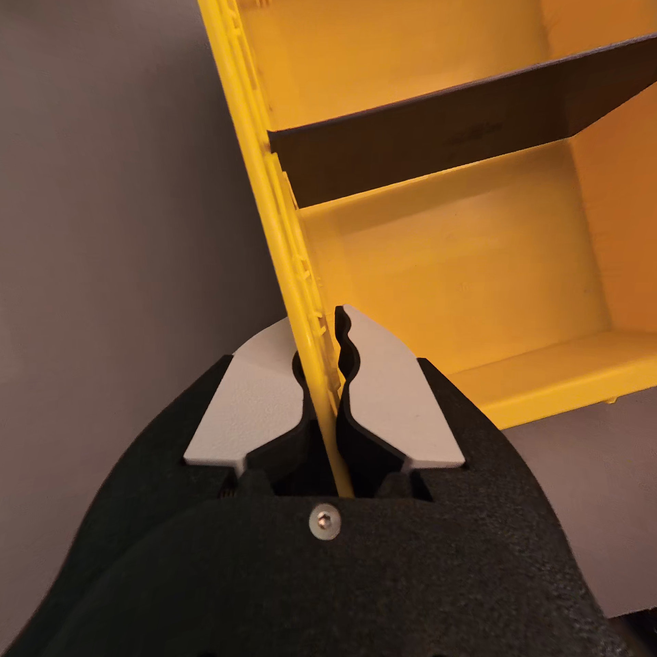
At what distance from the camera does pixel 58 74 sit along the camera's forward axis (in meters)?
0.17

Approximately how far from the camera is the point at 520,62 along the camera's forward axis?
0.18 metres

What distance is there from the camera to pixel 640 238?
16.2cm

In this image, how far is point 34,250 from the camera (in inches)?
7.02

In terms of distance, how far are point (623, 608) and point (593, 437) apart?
130mm

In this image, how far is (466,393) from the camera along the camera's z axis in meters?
0.16

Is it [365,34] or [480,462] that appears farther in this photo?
[365,34]

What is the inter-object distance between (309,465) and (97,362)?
0.512ft

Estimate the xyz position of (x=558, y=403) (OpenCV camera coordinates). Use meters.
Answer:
(0.119, 0.039, 0.143)

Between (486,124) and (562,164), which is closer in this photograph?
(486,124)

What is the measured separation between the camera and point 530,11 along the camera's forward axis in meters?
0.18

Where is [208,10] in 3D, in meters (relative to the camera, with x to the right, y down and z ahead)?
(-0.037, -0.097, 0.084)

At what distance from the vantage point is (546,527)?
53mm

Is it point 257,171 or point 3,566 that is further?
point 3,566

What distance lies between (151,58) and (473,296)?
0.26 metres

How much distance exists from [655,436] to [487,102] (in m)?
0.25

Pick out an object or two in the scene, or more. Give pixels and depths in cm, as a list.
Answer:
- grey table (106, 249): 18.0 cm
- black divider (462, 135): 14.0 cm
- empty yellow bin (263, 185): 8.9 cm

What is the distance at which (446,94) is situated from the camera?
0.11m
